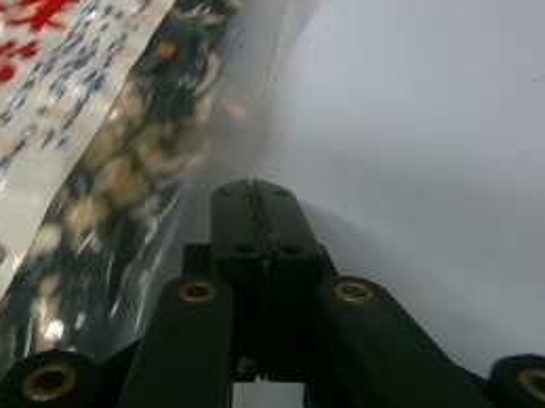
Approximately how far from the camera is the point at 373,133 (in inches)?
5.07

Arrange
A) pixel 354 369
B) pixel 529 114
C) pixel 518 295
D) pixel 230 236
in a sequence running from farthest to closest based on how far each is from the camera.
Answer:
pixel 529 114 → pixel 518 295 → pixel 230 236 → pixel 354 369

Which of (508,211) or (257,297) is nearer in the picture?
(257,297)

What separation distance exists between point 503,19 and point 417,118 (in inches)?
1.75

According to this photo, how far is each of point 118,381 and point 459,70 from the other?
0.122 m

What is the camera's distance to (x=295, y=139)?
0.421ft

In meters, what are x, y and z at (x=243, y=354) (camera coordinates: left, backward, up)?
(0.005, -0.082, -0.027)

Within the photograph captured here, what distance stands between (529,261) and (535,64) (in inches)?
2.32

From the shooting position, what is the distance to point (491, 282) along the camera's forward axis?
11.0 centimetres

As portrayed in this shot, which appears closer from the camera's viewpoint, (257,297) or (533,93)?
(257,297)

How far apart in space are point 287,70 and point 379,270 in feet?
0.215

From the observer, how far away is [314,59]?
0.141 meters

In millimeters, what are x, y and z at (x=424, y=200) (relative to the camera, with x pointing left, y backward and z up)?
(-37, -120, 1)

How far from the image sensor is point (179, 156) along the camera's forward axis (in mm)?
125

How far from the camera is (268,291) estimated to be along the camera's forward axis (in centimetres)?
8.0

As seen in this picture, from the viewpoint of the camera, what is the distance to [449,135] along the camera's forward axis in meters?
0.128

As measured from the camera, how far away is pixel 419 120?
0.427 feet

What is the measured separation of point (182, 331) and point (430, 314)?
0.208 ft

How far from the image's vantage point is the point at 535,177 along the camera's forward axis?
0.399 ft

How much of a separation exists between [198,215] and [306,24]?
3.05 inches

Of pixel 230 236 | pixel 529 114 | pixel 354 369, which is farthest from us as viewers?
pixel 529 114

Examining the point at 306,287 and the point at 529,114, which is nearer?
the point at 306,287

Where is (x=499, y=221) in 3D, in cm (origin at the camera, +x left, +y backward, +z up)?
(-5.3, -11.7, -0.4)
